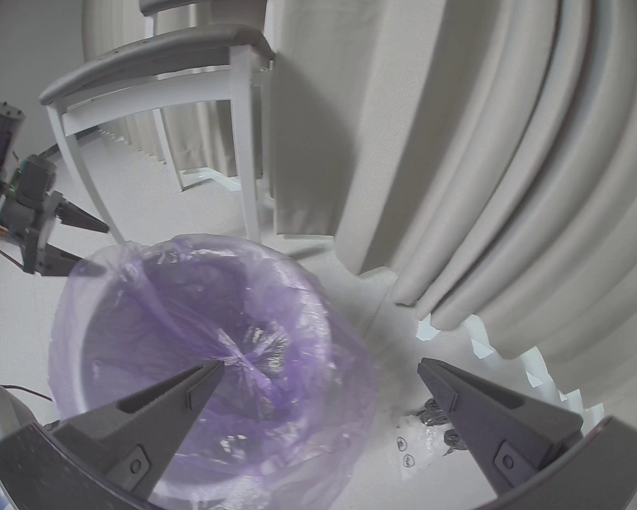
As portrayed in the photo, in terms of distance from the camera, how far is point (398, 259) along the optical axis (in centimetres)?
46.5

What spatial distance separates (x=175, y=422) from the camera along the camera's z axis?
5.0 cm

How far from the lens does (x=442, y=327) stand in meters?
0.39

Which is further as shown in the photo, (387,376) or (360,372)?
(387,376)

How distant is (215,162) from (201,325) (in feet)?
2.23

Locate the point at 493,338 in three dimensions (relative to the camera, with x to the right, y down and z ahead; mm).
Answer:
(401, 187, 368)

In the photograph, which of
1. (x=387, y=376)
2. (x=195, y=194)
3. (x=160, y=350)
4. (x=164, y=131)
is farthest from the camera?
(x=195, y=194)

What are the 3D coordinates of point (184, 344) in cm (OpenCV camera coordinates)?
(-15.4, 10.1, 20.3)

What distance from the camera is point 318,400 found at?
124mm

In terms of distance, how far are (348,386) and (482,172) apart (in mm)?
281

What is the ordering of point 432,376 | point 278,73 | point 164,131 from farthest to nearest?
point 164,131
point 278,73
point 432,376

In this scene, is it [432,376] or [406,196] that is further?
[406,196]

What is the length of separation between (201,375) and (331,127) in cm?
40.7

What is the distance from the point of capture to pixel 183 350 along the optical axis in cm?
20.0

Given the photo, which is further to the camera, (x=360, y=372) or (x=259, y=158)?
(x=259, y=158)

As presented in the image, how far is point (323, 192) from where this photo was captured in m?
0.46

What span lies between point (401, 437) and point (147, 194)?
1028 mm

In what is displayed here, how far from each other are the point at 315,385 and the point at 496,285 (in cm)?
33.3

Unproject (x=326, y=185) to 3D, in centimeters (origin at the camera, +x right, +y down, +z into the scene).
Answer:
(1.8, -15.2, 44.6)

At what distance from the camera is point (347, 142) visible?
375 mm

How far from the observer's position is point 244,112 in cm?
23.9

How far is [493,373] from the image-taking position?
346mm

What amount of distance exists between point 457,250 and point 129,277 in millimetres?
435
